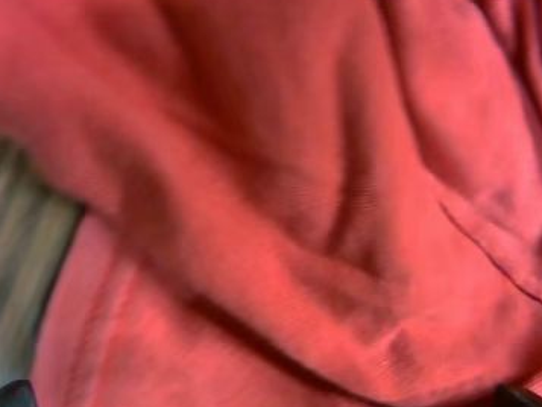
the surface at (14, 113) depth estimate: 9.9 centimetres
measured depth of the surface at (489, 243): 14.3 centimetres
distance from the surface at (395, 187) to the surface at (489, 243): 3.9 centimetres
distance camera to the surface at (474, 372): 14.5 centimetres
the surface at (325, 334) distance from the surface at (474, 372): 5.3 centimetres
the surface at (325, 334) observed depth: 12.7 centimetres
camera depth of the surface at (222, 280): 11.5 centimetres
